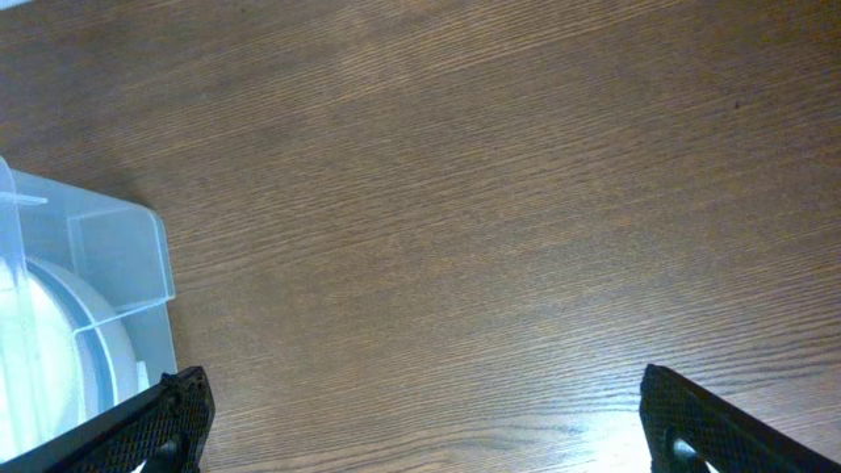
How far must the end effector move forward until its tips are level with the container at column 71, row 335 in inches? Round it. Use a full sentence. Along the tool axis, the container sits beyond the tool tip by 5 inches.
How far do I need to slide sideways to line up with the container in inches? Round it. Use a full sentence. The arm's lateral step to align the jaws with the container is 8 inches left.
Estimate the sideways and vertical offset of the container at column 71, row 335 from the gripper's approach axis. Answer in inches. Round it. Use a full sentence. The in-plane displacement from the gripper axis to the container at column 71, row 335 amounts to 8 inches left and 3 inches down.
